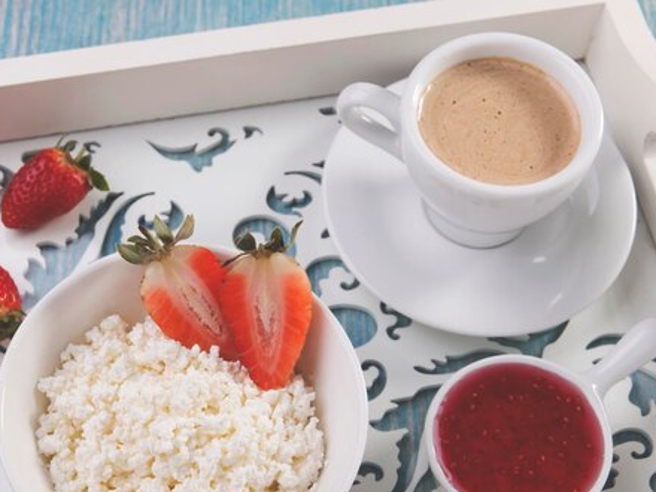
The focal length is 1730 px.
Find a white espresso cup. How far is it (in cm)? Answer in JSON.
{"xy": [462, 191], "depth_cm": 66.1}
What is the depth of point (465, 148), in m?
0.683
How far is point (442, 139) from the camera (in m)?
0.684
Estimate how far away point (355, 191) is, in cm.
71.6
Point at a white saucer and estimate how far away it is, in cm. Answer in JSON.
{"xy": [464, 272], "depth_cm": 70.1}
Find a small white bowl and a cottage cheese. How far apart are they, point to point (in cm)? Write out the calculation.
Small white bowl: at (125, 300), depth ≈ 66.4 cm
Cottage cheese: at (173, 445), depth ≈ 61.2 cm
Gap in the image plane ≈ 5.5 cm
Depth gap = 66.4 − 61.2 = 5.2 cm
Straight-line distance = √(gap in the image plane² + depth gap²) = √(5.5² + 5.2²) = 7.6 cm
